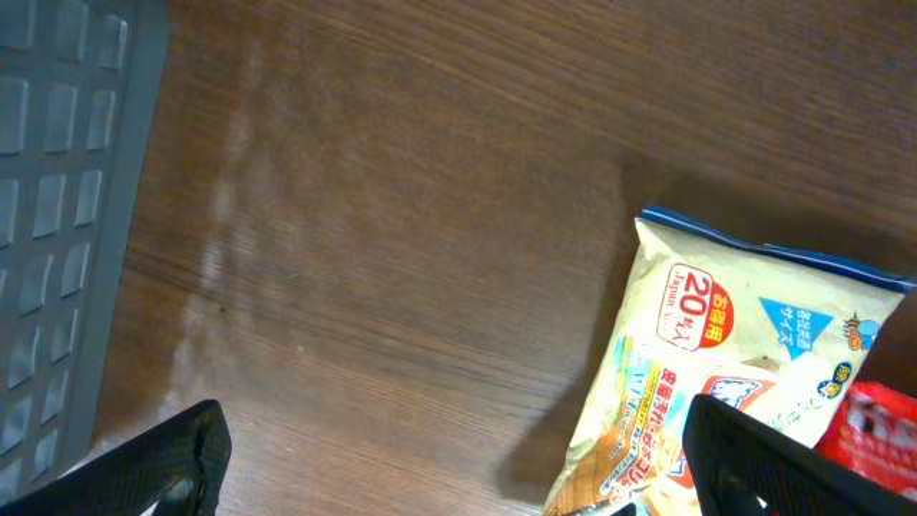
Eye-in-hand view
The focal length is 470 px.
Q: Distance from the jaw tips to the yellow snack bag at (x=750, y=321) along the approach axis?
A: Close to 10.9 cm.
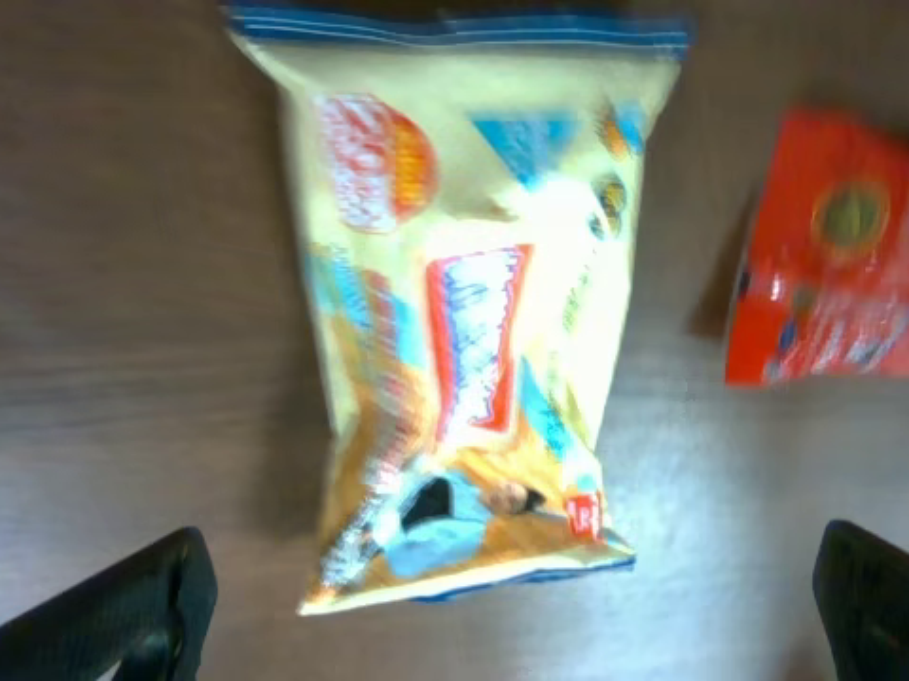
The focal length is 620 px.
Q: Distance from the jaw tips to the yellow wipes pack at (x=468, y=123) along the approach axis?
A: Close to 12.5 cm.
